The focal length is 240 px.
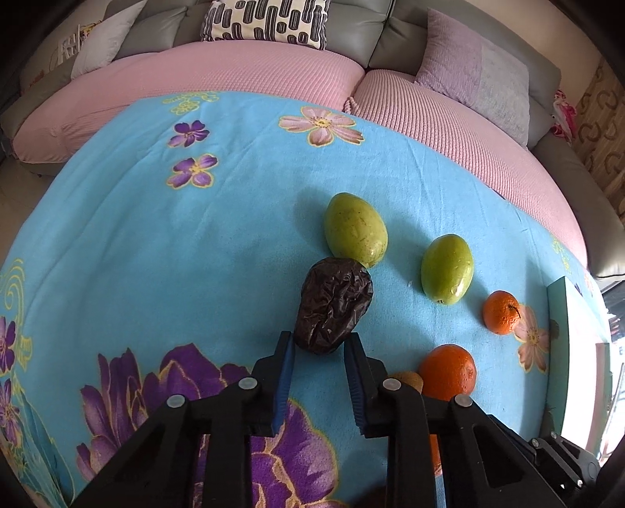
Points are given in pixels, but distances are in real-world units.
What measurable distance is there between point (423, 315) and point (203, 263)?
0.15 m

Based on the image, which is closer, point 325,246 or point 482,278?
point 325,246

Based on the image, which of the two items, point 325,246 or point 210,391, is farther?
point 325,246

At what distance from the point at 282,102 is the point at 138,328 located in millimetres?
267

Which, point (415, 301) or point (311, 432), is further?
point (415, 301)

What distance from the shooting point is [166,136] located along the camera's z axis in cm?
16.9

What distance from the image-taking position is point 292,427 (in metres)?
0.10

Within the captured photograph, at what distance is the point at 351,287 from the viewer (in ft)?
0.40

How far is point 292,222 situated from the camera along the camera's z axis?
158 millimetres

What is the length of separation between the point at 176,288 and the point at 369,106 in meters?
0.39

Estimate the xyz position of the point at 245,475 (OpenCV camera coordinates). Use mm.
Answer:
(-18, 51, 44)

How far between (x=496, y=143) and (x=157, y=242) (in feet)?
1.95

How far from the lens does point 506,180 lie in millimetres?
296

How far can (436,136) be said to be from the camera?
0.975 ft

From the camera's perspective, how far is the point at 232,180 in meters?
0.16

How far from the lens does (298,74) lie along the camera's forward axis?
12.13 inches

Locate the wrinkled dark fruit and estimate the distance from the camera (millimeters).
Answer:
[333, 305], 116 millimeters

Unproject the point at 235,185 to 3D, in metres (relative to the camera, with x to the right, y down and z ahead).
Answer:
(-0.060, -0.067, 0.160)

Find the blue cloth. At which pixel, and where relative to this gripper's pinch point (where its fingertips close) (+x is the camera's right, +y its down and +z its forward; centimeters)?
(156, 250), offset (-10.1, -5.1, -0.4)
